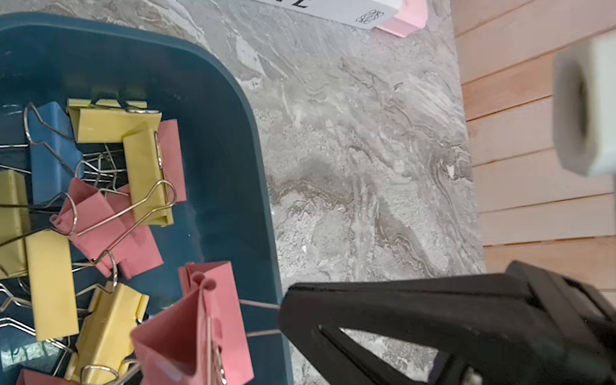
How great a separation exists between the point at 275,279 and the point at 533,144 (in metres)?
0.552

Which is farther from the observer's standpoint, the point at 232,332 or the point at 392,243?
the point at 392,243

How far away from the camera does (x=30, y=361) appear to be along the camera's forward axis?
0.557 ft

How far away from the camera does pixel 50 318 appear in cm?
16.0

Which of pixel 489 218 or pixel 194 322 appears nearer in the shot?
pixel 194 322

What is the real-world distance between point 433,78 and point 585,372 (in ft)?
1.708

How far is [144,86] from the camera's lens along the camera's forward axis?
216mm

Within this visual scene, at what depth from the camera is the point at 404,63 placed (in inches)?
20.91

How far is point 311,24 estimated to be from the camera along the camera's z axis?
0.401 m

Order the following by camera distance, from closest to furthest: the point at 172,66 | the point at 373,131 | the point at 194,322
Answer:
the point at 194,322, the point at 172,66, the point at 373,131

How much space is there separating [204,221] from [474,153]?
0.556 metres

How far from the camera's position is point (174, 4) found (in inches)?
11.04

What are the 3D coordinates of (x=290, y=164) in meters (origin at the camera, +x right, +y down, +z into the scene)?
(-0.019, -0.021, 0.352)

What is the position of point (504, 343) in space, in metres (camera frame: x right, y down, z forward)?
(0.048, 0.037, 0.111)

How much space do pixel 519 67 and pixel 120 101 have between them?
609 millimetres

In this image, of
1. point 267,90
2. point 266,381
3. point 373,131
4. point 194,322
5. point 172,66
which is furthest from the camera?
point 373,131

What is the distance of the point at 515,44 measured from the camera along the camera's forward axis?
67.0 centimetres

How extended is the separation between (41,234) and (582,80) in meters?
0.200

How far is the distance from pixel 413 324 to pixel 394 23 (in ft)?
1.382

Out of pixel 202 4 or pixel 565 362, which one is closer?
pixel 565 362

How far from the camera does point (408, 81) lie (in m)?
0.535

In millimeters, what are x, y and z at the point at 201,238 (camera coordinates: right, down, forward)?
(-73, 29, 256)

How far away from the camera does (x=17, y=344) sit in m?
0.166
